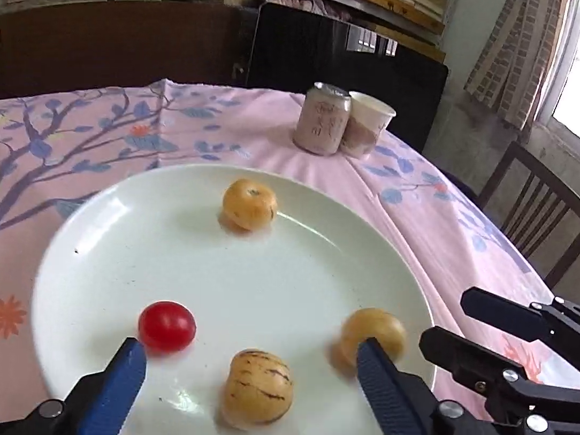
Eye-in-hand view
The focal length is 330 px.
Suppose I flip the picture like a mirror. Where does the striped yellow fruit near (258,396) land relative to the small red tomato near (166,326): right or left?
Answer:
Left.
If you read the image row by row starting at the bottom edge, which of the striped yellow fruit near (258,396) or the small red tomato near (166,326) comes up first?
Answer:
The striped yellow fruit.
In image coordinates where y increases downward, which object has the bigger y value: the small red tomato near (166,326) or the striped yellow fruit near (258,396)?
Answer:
The striped yellow fruit.
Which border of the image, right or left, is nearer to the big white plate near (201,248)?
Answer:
Left.
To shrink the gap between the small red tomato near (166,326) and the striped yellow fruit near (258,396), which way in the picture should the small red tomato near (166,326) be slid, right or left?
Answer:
Right.
